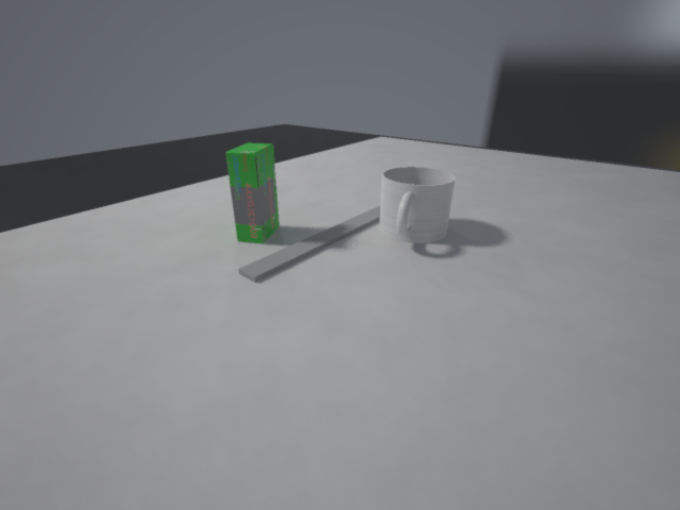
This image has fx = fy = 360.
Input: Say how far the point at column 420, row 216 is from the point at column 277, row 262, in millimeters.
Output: 150 millimeters.
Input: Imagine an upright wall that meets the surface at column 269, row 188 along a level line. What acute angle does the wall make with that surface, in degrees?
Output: 0 degrees.
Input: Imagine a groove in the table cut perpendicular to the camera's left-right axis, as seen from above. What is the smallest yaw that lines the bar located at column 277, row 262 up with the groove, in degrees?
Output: 40 degrees.
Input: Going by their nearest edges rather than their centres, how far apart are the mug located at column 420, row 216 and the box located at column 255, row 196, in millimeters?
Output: 114 millimeters.
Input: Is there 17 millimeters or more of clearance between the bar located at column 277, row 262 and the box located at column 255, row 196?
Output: Yep.
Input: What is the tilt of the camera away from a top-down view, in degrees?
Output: 63 degrees.
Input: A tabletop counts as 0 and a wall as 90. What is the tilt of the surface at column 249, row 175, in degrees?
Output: 90 degrees.
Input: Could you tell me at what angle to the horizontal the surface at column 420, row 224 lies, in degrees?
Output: 89 degrees.
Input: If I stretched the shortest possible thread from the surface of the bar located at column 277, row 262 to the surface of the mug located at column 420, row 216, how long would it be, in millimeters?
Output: 6 millimeters.
